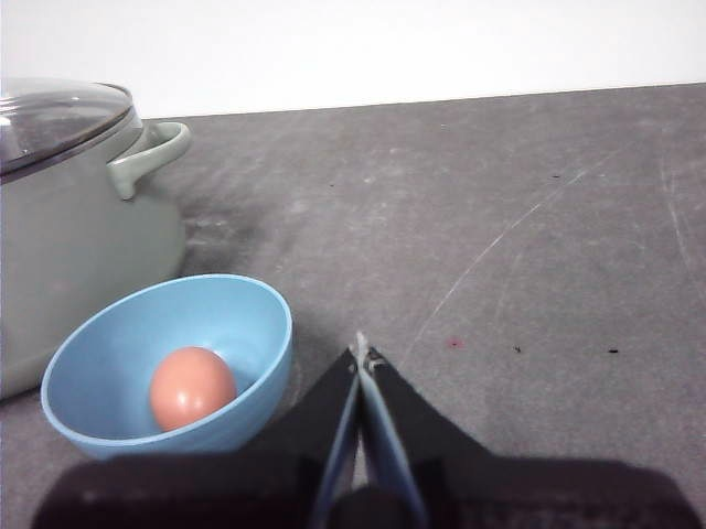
Operator: how far away is the point at (x=63, y=283) from the brown egg at (x=193, y=386)
Answer in m. Digits only.
Robot: 0.100
Operator: How far into the scene is the point at (x=93, y=50), counting from the camera, in m? Digits only.
Robot: 0.776
Operator: Find the real distance, not the image one, between the point at (x=93, y=50) and the point at (x=602, y=39). Answer in m. Digits only.
Robot: 0.746
Operator: which is deeper the brown egg at (x=193, y=386) or the point at (x=327, y=106)
Robot: point at (x=327, y=106)
